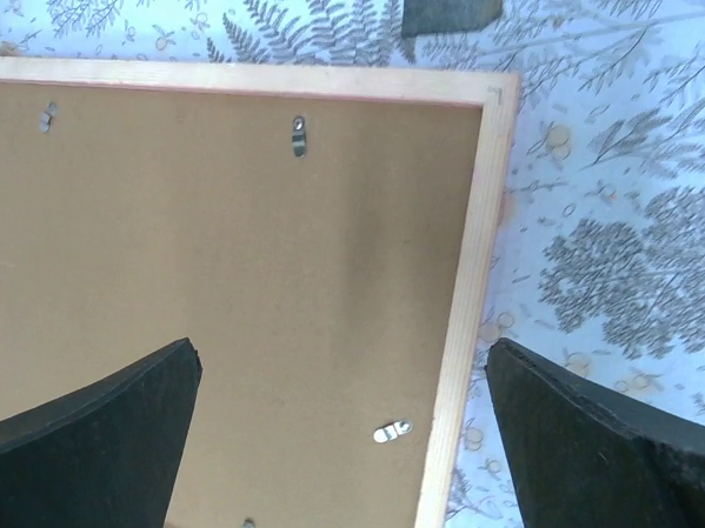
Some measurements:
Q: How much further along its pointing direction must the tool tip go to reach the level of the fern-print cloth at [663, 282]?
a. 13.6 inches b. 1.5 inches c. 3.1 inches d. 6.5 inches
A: c
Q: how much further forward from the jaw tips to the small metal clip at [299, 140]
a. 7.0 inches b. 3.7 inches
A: a
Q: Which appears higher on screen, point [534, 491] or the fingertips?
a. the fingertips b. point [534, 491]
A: a
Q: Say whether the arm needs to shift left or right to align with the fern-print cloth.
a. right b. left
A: a
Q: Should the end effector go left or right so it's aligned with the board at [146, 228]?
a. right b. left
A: b
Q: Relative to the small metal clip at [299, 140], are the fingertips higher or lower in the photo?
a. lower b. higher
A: a
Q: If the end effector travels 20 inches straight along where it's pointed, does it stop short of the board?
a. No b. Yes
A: a
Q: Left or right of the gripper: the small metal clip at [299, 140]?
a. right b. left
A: b
